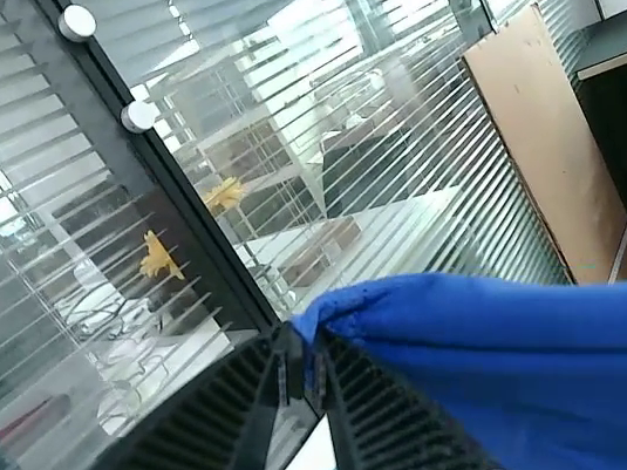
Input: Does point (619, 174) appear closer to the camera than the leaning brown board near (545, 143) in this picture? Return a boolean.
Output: False
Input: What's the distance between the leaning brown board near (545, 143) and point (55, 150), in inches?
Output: roughly 57.6 inches
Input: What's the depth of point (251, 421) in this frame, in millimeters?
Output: Its depth is about 96 millimeters.
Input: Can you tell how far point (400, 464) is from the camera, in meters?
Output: Around 0.083 meters.
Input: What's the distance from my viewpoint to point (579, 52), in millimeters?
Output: About 2258 millimeters from the camera.
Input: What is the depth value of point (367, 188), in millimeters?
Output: Around 1008 millimeters.
